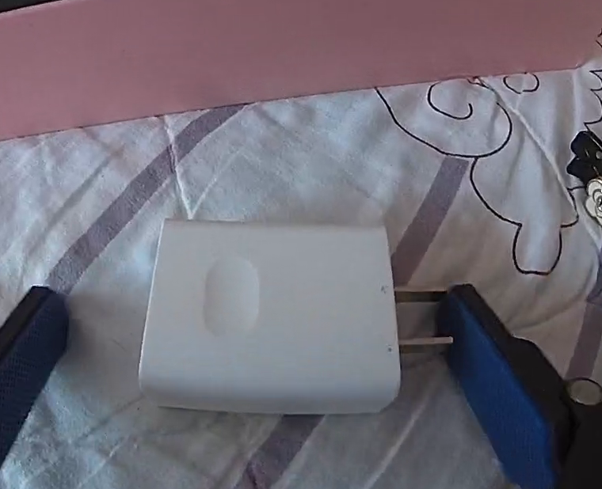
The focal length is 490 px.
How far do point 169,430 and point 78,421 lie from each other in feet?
0.066

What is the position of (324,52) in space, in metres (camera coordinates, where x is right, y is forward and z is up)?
(0.007, 0.129, 0.053)

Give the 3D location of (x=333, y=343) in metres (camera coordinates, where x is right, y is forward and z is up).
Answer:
(0.006, 0.090, -0.019)

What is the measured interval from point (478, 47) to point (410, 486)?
5.03 inches

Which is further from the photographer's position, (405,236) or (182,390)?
(405,236)

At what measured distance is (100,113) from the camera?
0.129 metres

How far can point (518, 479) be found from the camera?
7.4 cm

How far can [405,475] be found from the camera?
97mm

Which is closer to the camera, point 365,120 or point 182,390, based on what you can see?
point 182,390

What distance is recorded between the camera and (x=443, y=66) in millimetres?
146

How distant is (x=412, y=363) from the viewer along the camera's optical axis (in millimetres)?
109

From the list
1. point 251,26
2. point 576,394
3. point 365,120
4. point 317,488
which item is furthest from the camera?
point 365,120

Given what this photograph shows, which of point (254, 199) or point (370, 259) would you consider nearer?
point (370, 259)

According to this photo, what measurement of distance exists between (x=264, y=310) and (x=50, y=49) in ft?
0.275

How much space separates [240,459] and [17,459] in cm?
4.9

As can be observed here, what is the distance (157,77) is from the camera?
123 mm

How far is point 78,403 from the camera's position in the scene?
97 mm

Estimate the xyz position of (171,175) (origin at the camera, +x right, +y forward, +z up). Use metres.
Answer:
(-0.035, 0.127, 0.018)

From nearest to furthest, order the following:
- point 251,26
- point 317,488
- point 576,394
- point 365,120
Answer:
point 576,394 < point 317,488 < point 251,26 < point 365,120

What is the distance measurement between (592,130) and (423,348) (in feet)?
0.335

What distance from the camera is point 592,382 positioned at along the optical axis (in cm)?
7.6

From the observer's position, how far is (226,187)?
0.126 meters

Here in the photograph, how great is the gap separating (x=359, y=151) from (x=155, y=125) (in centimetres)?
5.9
